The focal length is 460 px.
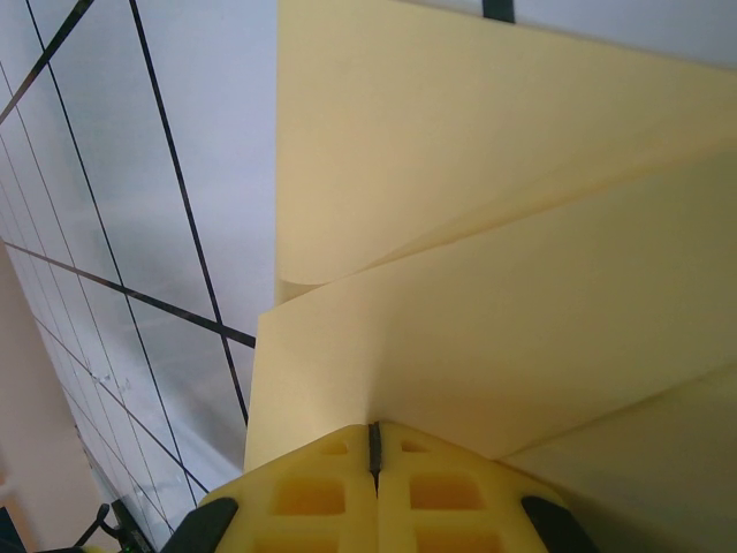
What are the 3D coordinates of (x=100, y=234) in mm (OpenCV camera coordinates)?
(-123, -22, 208)

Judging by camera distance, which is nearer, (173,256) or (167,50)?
(167,50)

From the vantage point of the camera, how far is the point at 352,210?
79 mm

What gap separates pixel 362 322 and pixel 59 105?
0.608 feet

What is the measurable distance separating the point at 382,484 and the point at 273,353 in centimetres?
5.5

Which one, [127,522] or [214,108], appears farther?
[127,522]

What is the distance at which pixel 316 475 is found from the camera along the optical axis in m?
0.07

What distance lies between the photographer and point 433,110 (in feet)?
0.20

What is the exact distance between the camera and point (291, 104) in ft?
0.27

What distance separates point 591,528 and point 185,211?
0.394ft

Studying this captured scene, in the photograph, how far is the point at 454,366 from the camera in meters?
0.07

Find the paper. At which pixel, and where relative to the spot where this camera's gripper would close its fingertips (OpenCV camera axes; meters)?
[518, 277], offset (0.018, -0.035, -0.034)

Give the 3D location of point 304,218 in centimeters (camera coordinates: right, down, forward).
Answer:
(-1.2, -1.2, 8.9)

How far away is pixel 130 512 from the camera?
520mm

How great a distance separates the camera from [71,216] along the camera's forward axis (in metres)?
0.24

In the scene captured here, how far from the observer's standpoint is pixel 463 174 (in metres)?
0.06

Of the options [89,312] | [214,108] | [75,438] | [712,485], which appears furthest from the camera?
[75,438]

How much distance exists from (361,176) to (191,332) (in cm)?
11.1
